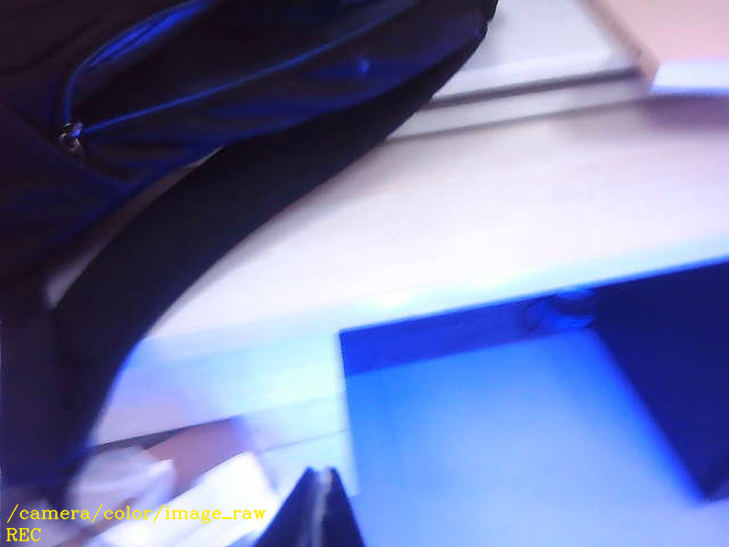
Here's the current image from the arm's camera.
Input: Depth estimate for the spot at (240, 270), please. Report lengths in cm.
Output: Approximately 30.0 centimetres.
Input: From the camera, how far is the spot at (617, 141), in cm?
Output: Maybe 41.0 centimetres.
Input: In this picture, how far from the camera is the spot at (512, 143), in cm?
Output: The camera is 40.4 centimetres from the spot at (512, 143).
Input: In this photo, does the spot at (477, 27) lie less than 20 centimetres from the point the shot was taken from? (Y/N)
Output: N
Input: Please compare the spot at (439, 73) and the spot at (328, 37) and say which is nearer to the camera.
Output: Looks like the spot at (328, 37).
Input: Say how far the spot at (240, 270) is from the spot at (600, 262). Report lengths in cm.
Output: Estimated: 21.6 centimetres.
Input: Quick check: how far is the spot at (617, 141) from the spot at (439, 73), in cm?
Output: ~16.6 centimetres
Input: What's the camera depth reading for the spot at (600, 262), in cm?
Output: About 31.6 centimetres from the camera.
